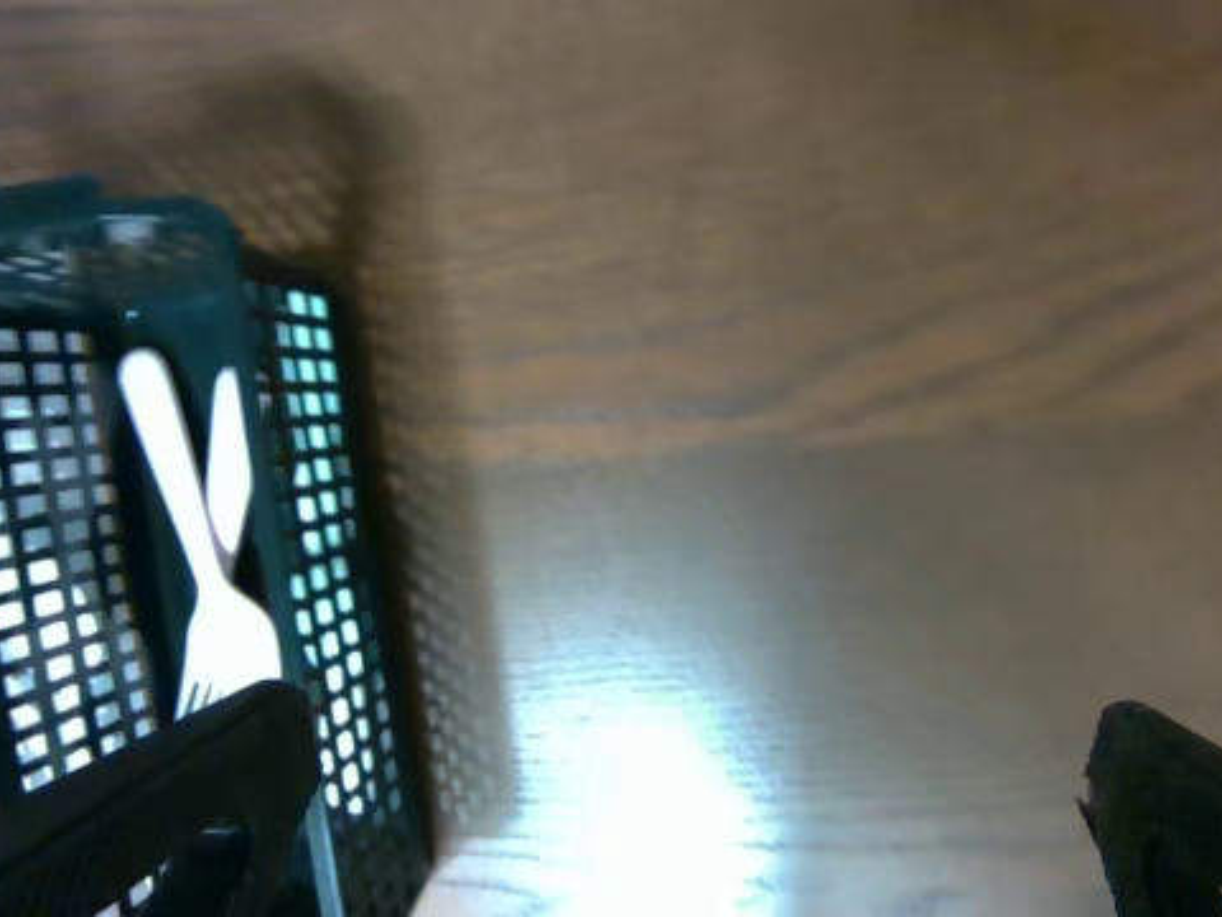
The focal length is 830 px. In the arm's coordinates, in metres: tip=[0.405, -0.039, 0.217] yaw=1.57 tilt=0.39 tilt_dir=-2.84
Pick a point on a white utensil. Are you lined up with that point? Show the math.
White utensil: at (230, 661)
Spot straight below the gripper: (768, 510)
Error right in the picture ≈ -0.219 m
Error up in the picture ≈ -0.064 m
Picture right, in the arm's axes = (cos(yaw), sin(yaw)) = (cos(1.57), sin(1.57)) = (0.001, 1.000)
Picture up, in the arm's axes = (-sin(yaw), cos(yaw)) = (-1.000, 0.001)
Move = error right × picture right + error up × picture up = -0.219 × (0.001, 1.000) + (-0.064) × (-1.000, 0.001) = (0.064, -0.219) m
Goal = tip + move = (0.405, -0.039) + (0.064, -0.219) = (0.469, -0.258) m
Distance to move = √(0.064² + (-0.219)²) = 0.228 m
Lined up (within 0.02 m)? 0.228 ≥ 0.02, so no
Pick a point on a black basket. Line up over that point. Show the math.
Black basket: at (59, 278)
Spot straight below the gripper: (768, 510)
Error right in the picture ≈ -0.253 m
Error up in the picture ≈ 0.086 m
Picture right, in the arm's axes = (cos(yaw), sin(yaw)) = (cos(1.57), sin(1.57)) = (0.001, 1.000)
Picture up, in the arm's axes = (-sin(yaw), cos(yaw)) = (-1.000, 0.001)
Move = error right × picture right + error up × picture up = -0.253 × (0.001, 1.000) + 0.086 × (-1.000, 0.001) = (-0.086, -0.253) m
Goal = tip + move = (0.405, -0.039) + (-0.086, -0.253) = (0.319, -0.292) m
Distance to move = √((-0.086)² + (-0.253)²) = 0.267 m
Lined up already (within 0.02 m)? 0.267 ≥ 0.02, so no
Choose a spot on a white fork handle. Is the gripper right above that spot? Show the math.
White fork handle: at (146, 378)
Spot straight below the gripper: (768, 510)
Error right in the picture ≈ -0.256 m
Error up in the picture ≈ 0.051 m
Picture right, in the arm's axes = (cos(yaw), sin(yaw)) = (cos(1.57), sin(1.57)) = (0.001, 1.000)
Picture up, in the arm's axes = (-sin(yaw), cos(yaw)) = (-1.000, 0.001)
Move = error right × picture right + error up × picture up = -0.256 × (0.001, 1.000) + 0.051 × (-1.000, 0.001) = (-0.051, -0.256) m
Goal = tip + move = (0.405, -0.039) + (-0.051, -0.256) = (0.354, -0.295) m
Distance to move = √((-0.051)² + (-0.256)²) = 0.261 m
Lined up (within 0.02 m)? 0.261 ≥ 0.02, so no
